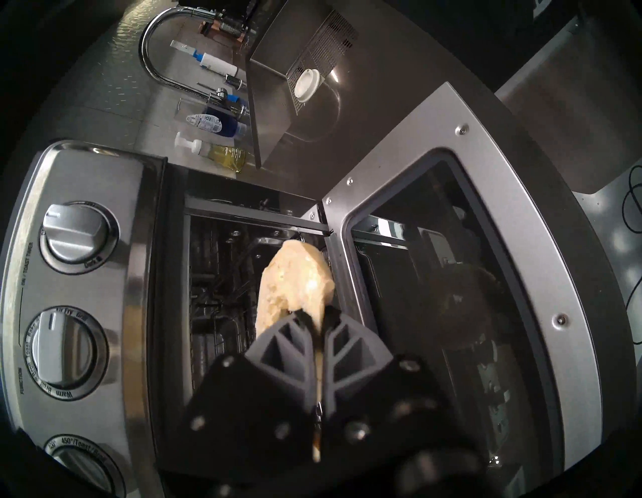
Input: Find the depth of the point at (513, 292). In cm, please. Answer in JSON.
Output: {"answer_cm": 14}
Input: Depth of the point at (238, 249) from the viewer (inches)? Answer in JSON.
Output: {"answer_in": 11}
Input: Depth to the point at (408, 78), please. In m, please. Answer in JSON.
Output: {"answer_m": 0.31}
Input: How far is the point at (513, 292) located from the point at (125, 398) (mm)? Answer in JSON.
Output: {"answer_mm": 239}
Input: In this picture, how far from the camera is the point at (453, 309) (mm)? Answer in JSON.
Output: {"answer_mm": 233}
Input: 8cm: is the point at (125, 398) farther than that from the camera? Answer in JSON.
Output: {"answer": true}
